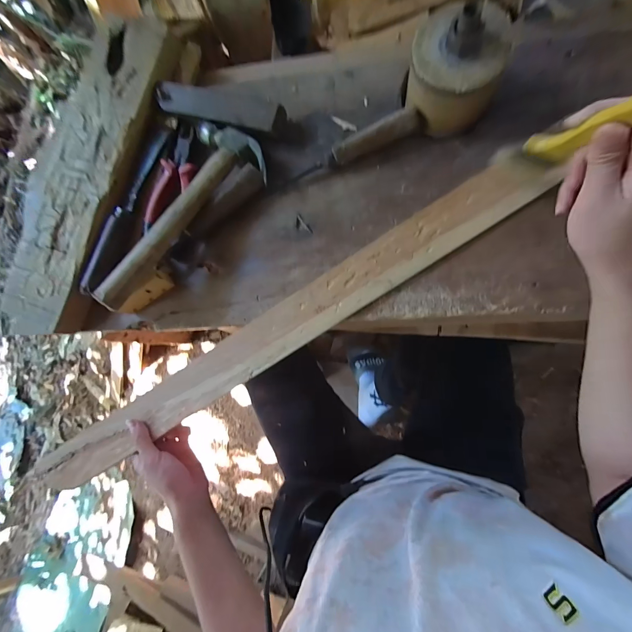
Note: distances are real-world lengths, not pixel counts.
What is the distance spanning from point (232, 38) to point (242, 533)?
56.70 inches

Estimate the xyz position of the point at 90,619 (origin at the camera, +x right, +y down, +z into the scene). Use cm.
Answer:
(-105.3, 142.7, 144.6)

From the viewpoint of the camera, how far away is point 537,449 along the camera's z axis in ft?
3.242

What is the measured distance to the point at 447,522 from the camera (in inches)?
12.71

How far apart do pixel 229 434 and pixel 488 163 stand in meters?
1.169

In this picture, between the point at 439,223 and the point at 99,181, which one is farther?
the point at 99,181

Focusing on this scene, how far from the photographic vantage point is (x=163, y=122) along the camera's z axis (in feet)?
1.583

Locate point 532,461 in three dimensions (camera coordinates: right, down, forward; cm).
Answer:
(68.3, 46.2, 98.9)

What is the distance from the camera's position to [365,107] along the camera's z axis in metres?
0.442

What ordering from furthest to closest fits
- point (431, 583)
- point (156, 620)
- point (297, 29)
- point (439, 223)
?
point (156, 620) > point (297, 29) > point (439, 223) > point (431, 583)

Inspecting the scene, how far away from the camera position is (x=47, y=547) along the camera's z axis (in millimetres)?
1698

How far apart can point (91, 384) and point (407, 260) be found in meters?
2.351

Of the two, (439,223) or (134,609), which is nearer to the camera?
(439,223)

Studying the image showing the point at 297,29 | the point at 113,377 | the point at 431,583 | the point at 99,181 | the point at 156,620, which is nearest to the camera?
the point at 431,583

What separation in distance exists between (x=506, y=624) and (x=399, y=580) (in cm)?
9.7

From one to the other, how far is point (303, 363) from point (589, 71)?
0.556 meters

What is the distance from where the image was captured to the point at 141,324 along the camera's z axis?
0.475 meters

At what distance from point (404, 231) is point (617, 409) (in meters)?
0.288

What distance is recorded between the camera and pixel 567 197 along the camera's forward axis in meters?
0.297

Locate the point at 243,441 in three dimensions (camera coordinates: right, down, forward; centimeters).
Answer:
(-27.4, 47.8, 119.6)

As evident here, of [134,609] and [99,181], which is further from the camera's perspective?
[134,609]

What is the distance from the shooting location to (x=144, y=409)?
433 millimetres

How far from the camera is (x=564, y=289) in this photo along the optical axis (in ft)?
1.184
